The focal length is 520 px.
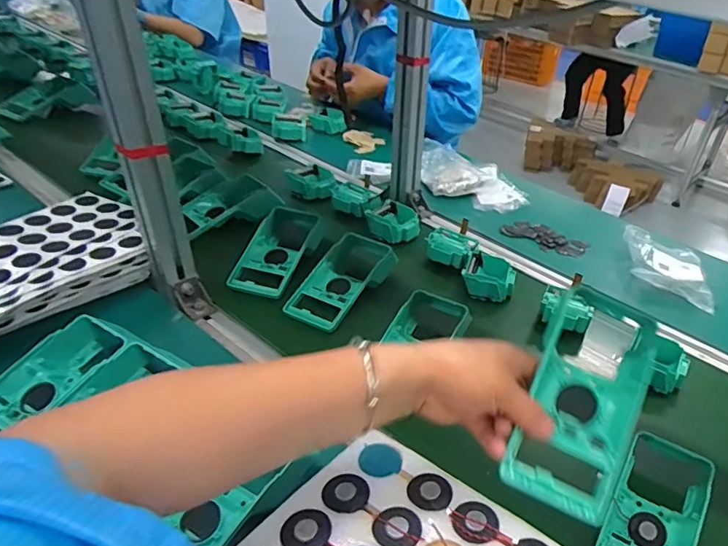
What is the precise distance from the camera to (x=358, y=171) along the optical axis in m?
1.176

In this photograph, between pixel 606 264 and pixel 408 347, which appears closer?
pixel 408 347

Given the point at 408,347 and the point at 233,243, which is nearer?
the point at 408,347

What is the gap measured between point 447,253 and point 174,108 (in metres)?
0.956

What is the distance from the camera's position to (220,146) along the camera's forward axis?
1.335 metres

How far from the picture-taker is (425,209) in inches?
40.71

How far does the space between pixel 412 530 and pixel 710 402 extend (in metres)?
0.484

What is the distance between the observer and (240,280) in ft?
2.722

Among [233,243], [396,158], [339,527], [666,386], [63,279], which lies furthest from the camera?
[396,158]

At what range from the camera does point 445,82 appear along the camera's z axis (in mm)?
1399

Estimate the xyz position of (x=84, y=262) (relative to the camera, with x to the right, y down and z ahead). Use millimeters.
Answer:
(-351, -8, 744)

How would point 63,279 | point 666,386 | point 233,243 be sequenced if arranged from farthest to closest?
1. point 233,243
2. point 63,279
3. point 666,386

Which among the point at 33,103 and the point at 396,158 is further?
the point at 33,103

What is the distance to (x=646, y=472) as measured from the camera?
0.515 m

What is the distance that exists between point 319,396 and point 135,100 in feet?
1.490

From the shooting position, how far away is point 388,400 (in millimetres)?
335

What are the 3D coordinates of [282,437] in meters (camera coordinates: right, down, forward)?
(-0.049, 0.102, 0.325)

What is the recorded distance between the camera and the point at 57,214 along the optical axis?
84.2cm

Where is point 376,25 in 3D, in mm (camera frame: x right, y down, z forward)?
(44, -631, 1437)

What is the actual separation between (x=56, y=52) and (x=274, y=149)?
1.218 metres

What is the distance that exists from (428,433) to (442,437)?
0.058 feet

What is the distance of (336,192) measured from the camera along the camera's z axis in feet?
3.402

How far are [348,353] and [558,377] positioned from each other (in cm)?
17.2
